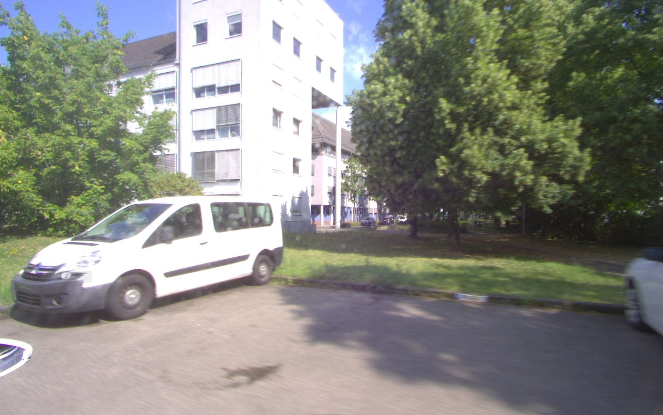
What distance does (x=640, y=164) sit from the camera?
1095cm

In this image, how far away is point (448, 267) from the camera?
9720 millimetres

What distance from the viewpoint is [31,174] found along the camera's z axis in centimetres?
1166

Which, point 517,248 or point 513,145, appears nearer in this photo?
point 513,145

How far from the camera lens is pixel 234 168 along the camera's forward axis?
24304 mm

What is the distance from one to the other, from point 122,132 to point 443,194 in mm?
11197

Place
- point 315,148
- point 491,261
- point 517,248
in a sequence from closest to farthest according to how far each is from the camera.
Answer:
1. point 491,261
2. point 517,248
3. point 315,148

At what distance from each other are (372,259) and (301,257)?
247cm

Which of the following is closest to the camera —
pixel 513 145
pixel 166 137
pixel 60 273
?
pixel 60 273

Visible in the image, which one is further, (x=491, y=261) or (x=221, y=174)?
(x=221, y=174)

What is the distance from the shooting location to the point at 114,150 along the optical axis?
12.4 meters

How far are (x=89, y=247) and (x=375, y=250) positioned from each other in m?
11.1

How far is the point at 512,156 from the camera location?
9908mm

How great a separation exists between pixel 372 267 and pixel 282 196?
18026mm

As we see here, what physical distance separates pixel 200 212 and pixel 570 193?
11841 millimetres

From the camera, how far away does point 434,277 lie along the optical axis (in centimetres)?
789

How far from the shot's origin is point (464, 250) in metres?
15.4

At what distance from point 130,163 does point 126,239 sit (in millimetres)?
8342

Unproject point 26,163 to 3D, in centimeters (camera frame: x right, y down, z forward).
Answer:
(-1098, -175, 1217)

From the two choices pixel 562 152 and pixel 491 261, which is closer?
pixel 562 152

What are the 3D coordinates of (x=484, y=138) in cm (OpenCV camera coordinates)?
(476, -227, 1059)

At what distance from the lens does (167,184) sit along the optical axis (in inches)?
804

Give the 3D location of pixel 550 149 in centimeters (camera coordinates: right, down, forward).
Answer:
(619, -175, 959)
